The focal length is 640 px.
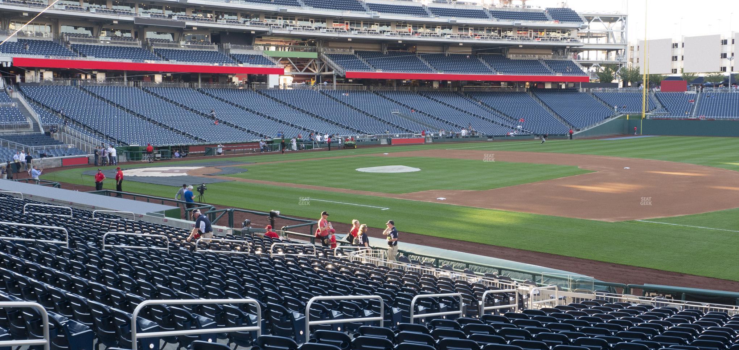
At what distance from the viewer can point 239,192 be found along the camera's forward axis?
108ft

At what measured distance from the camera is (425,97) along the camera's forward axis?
7871 cm

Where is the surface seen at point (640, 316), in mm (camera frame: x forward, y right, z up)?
(10873, 4652, -2435)

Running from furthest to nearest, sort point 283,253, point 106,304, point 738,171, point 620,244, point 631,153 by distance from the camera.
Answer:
point 631,153
point 738,171
point 620,244
point 283,253
point 106,304

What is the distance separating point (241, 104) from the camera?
212ft

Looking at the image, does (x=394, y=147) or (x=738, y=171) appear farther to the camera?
(x=394, y=147)

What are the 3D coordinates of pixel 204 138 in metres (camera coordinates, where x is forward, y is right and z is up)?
(54.73, -13.97, 3.07)

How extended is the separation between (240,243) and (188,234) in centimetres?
238

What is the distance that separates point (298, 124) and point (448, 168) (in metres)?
24.1

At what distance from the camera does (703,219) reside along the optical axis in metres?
24.9

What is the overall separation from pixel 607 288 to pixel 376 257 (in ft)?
21.3

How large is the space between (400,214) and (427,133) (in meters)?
40.4

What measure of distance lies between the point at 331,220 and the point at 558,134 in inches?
2026

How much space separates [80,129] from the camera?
5023 cm

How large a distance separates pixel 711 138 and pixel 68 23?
6711 centimetres

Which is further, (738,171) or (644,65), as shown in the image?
(644,65)

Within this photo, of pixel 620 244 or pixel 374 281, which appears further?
pixel 620 244

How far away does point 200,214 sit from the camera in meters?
19.3

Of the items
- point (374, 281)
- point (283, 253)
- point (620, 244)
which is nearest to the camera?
point (374, 281)

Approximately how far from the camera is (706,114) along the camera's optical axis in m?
76.3

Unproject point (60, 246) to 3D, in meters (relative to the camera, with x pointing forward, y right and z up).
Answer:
(13.06, -6.19, -1.43)

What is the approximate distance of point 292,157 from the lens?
167 feet

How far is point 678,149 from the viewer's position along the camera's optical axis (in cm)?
5499
